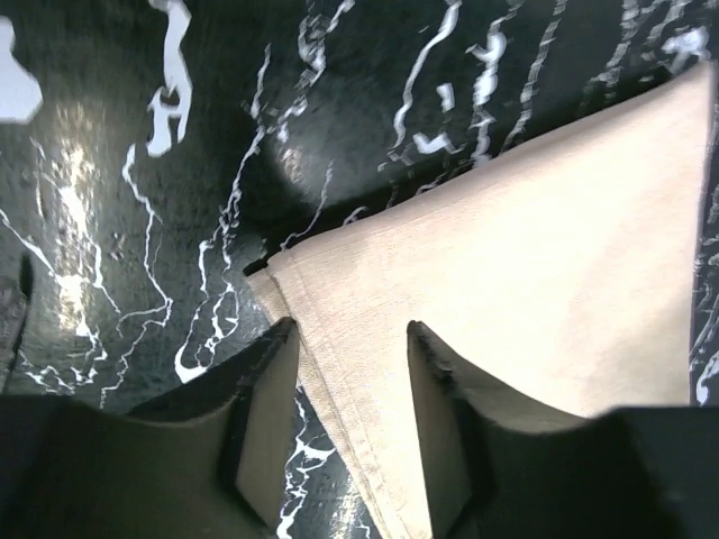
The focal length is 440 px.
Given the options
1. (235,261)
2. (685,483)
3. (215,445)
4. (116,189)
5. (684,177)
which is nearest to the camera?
(685,483)

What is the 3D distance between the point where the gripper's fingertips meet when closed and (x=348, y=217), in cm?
6.5

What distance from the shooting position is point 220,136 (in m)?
0.167

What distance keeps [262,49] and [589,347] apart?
0.257 meters

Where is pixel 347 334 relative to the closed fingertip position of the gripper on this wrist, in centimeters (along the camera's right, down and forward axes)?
(-0.5, 1.1, 6.7)

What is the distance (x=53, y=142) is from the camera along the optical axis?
0.150m

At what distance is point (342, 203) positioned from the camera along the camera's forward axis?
0.194 metres

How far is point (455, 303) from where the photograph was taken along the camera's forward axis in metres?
0.234

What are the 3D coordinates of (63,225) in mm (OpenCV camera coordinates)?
(-110, -18, 161)

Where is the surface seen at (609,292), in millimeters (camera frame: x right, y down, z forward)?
(154, 12, 270)

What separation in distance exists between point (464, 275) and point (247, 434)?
0.166m

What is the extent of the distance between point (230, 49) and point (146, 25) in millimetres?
28

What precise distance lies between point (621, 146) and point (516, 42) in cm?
8.5

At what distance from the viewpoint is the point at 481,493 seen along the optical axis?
0.070 metres

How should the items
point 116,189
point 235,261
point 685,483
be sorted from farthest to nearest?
point 235,261
point 116,189
point 685,483

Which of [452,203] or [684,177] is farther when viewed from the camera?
[684,177]

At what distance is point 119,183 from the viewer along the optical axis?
0.162 m

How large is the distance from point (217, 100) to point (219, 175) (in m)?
0.028

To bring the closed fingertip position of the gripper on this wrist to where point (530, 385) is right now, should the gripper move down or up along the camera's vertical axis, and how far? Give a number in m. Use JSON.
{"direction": "down", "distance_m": 0.052}

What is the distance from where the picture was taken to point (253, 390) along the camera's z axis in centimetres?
8.8

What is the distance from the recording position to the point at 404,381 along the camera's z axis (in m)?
0.243

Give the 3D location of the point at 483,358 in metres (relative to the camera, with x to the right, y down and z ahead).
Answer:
(0.071, 0.050, 0.255)

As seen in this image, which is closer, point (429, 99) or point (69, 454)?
point (69, 454)

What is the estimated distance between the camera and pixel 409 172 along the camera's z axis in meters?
0.199

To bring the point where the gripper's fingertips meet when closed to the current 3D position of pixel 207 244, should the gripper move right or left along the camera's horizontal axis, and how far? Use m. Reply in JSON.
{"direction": "left", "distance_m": 0.062}

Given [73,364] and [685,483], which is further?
[73,364]

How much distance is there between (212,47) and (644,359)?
13.00 inches
